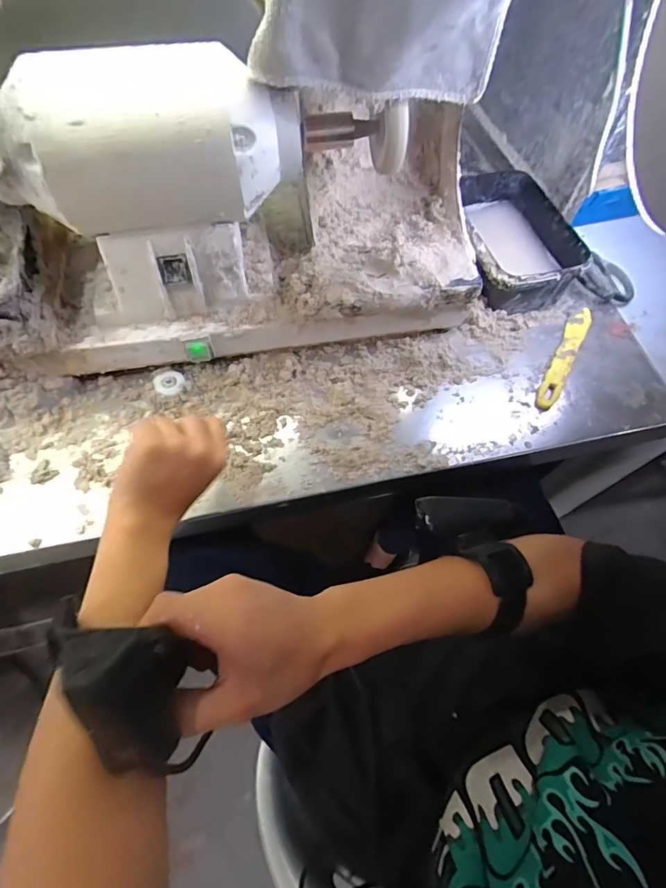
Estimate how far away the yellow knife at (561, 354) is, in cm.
55.7
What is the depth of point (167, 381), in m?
0.49
